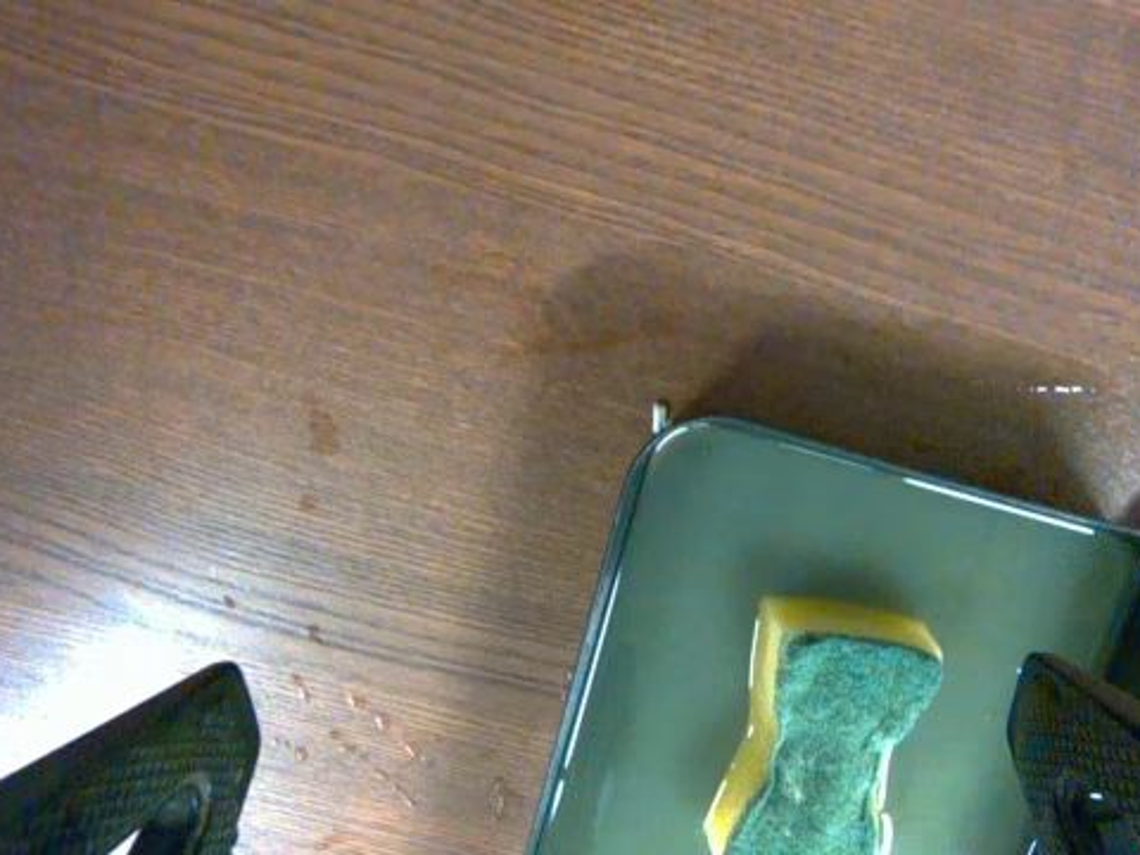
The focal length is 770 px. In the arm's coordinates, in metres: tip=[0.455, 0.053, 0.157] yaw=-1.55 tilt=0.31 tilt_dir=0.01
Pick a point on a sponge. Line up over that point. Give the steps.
Sponge: at (844, 678)
Going straight down, the gripper lands at: (634, 460)
Error right in the image ≈ 0.068 m
Error up in the image ≈ -0.064 m
Image right, in the arm's axes = (cos(yaw), sin(yaw)) = (cos(-1.55), sin(-1.55)) = (0.021, -1.000)
Image up, in the arm's axes = (-sin(yaw), cos(yaw)) = (1.000, 0.021)
Move = error right × image right + error up × image up = 0.068 × (0.021, -1.000) + (-0.064) × (1.000, 0.021) = (-0.063, -0.069) m
Goal = tip + move = (0.455, 0.053) + (-0.063, -0.069) = (0.392, -0.016) m
Length of the move = √((-0.063)² + (-0.069)²) = 0.093 m
Lined up before moving (within 0.02 m)? 0.093 ≥ 0.02, so no
